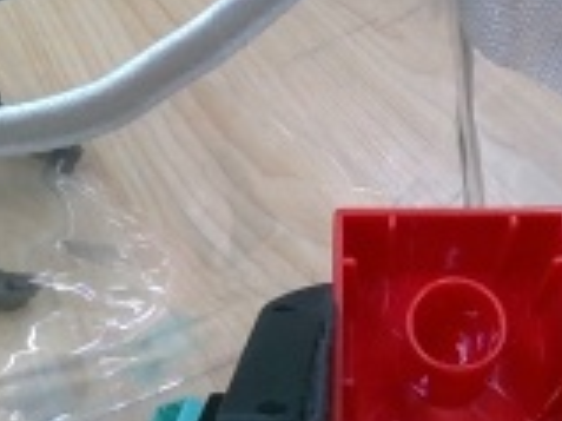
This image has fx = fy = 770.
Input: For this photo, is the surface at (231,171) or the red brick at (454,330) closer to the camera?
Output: the red brick at (454,330)
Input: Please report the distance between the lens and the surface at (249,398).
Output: 74 millimetres
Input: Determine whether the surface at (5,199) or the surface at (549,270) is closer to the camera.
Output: the surface at (549,270)
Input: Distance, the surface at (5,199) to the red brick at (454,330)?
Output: 339 millimetres
